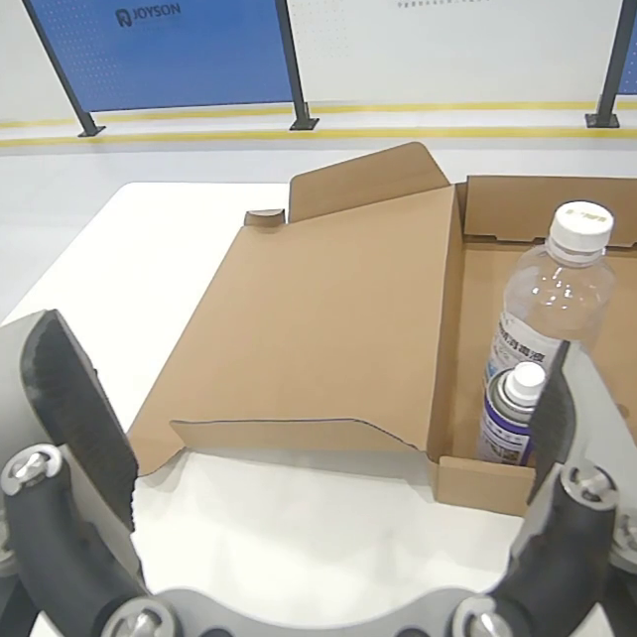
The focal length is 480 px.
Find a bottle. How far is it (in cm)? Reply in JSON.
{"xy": [559, 290], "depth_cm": 27.3}
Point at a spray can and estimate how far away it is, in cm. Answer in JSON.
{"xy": [510, 395], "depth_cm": 27.8}
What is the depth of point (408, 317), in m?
0.389
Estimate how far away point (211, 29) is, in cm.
236.2
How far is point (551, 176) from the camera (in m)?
0.465
